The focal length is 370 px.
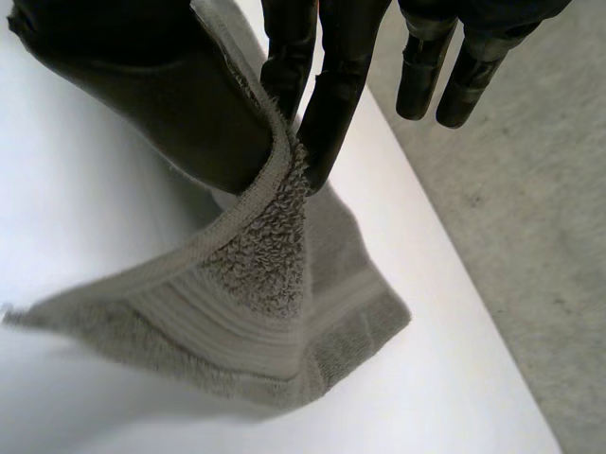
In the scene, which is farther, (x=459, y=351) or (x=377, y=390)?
(x=459, y=351)

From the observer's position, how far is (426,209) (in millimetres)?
682

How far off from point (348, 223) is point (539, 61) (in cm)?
41.5

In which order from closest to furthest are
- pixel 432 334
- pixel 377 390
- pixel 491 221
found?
pixel 377 390 → pixel 432 334 → pixel 491 221

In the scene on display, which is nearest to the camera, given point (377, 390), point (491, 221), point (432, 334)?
point (377, 390)

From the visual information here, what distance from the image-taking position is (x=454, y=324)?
21.55 inches

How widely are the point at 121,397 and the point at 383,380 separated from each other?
0.857 feet

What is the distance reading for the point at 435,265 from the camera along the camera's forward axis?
60.0 cm

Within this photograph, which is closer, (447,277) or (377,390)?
(377,390)

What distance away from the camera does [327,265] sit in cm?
40.8

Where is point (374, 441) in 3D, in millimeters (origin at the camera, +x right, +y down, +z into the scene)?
(70, 202, 344)

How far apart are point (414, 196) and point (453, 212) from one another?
8.0 cm

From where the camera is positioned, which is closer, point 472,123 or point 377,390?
point 377,390

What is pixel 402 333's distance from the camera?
1.479 feet

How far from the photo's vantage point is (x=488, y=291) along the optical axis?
64.7 centimetres

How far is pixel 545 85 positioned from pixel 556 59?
0.039m

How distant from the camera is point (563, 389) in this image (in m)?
0.581

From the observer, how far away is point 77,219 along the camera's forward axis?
0.257 metres

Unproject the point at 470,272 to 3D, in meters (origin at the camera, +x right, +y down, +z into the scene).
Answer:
(0.305, 0.088, 0.665)

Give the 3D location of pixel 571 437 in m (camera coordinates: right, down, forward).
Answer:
(0.424, 0.334, 0.578)

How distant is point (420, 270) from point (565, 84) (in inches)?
13.99

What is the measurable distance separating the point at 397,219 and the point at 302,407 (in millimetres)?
353

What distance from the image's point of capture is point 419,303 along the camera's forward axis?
0.511m
